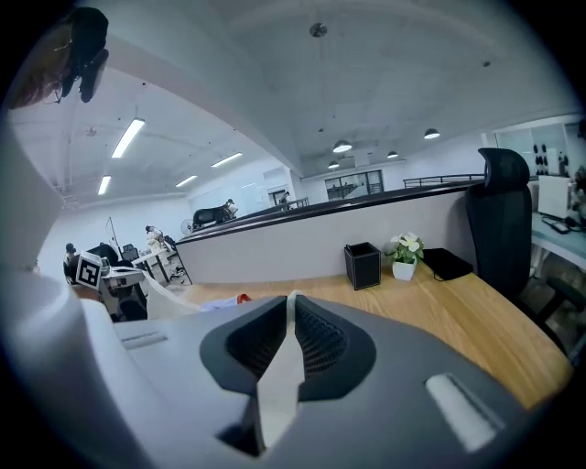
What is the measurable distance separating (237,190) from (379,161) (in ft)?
20.564

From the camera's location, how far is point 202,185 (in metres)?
5.226

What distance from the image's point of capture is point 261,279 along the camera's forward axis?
0.562 meters

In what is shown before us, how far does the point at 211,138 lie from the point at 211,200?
2.573 metres

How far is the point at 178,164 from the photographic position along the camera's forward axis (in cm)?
407.7

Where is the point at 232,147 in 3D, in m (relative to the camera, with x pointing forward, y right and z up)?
(4.380, -2.196, 2.974)

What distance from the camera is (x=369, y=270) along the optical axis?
1.201ft

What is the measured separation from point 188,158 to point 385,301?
620.1 centimetres

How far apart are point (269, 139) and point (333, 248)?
244.0 cm

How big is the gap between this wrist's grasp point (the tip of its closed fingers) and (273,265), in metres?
0.439

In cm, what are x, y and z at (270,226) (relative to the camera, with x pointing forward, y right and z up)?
(49.2, -7.9, 1.1)

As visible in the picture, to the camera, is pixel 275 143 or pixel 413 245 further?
pixel 275 143

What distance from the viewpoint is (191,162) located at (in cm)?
439.0

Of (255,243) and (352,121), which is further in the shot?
(352,121)

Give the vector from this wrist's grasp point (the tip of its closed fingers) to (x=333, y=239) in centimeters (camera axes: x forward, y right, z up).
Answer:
(35.6, 14.8, 1.9)

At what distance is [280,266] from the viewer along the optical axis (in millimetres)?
526

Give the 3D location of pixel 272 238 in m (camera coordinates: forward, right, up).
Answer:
(0.503, -0.074, -0.033)

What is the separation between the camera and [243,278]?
57.8cm

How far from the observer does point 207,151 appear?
4111mm

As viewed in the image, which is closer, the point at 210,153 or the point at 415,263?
the point at 415,263

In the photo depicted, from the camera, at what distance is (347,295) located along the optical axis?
0.379 meters

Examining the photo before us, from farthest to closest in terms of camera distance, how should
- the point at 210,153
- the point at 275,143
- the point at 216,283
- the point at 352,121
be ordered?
the point at 210,153 > the point at 352,121 > the point at 275,143 > the point at 216,283

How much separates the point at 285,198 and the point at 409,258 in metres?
4.988

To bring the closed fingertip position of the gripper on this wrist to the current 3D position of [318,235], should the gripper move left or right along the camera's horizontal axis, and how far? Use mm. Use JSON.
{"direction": "right", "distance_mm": 95}

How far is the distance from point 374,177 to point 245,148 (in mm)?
5699

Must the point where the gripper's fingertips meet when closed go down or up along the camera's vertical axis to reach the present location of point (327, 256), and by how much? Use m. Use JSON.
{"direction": "down", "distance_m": 0.044}

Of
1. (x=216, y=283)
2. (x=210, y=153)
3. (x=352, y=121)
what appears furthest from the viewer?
(x=210, y=153)
